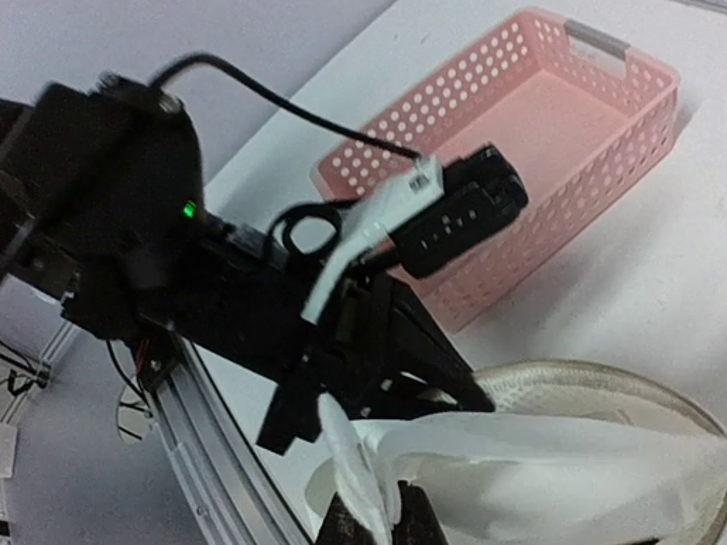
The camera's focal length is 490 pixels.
How far does pixel (x=271, y=45) lie from the point of view of this shot?
A) 24 centimetres B) 40 centimetres C) 116 centimetres D) 69 centimetres
D
Is pixel (x=133, y=50) less than 30 centimetres from the camera?
A) Yes B) No
B
From where this photo was taken, how far away is pixel (x=366, y=534)?
A) 4 centimetres B) 8 centimetres C) 5 centimetres
B
